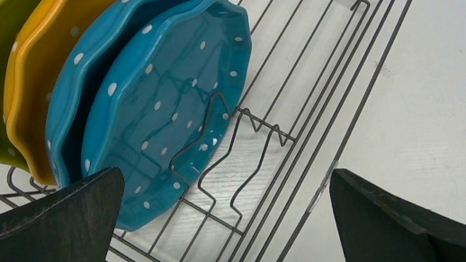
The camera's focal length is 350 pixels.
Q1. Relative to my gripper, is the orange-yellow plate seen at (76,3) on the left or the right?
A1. left

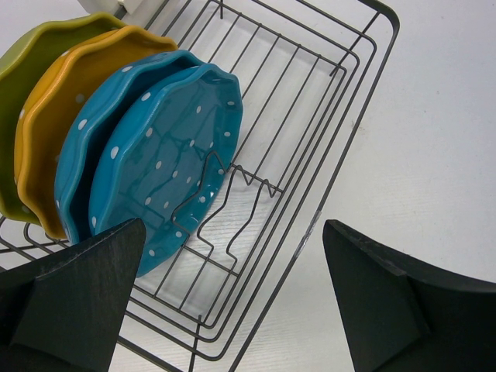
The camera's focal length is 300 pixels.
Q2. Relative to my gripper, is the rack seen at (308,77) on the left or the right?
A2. right

